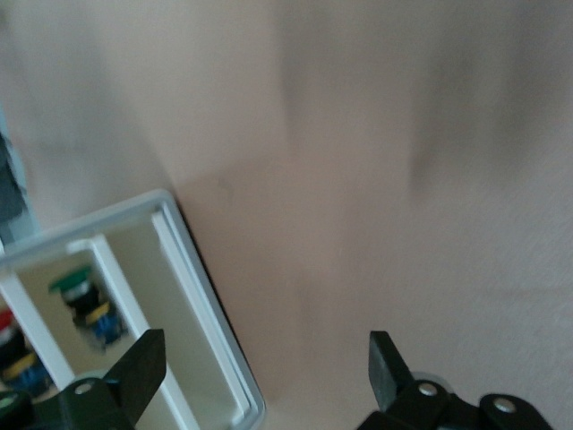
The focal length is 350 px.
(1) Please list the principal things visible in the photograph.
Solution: Divided tray, small multicoloured objects, black gripper fingers, plain surface
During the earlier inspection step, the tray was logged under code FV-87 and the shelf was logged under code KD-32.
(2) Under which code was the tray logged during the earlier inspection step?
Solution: The tray was logged under code FV-87.
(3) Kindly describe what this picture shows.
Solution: A robot's black gripper is positioned above a plain, pale surface, with a white compartmented tray holding small multicoloured objects at the lower left.
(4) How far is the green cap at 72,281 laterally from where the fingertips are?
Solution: left: 18.7 cm
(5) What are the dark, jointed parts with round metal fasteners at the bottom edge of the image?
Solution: The gripper's fingers
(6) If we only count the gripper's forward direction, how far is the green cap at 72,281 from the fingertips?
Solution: 14.7 cm
